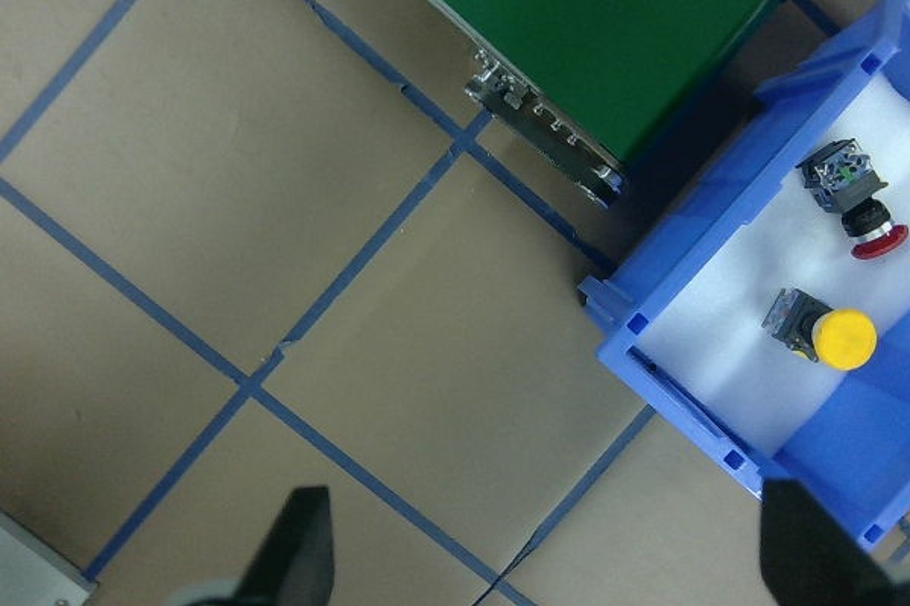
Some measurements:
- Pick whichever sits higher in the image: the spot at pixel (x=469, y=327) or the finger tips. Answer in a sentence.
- The spot at pixel (x=469, y=327) is higher in the image.
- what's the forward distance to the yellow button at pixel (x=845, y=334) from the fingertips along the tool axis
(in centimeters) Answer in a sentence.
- The gripper's remaining advance to be level with the yellow button at pixel (x=845, y=334) is 27.1 cm.
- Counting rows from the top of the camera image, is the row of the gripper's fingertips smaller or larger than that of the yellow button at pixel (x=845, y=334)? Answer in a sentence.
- The row number is larger for the gripper's fingertips.
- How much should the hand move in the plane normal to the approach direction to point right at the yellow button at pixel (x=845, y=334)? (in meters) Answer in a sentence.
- In the end effector's frame, pointing the fingers straight at the yellow button at pixel (x=845, y=334) calls for a shift of 0.205 m right and 0.029 m down.
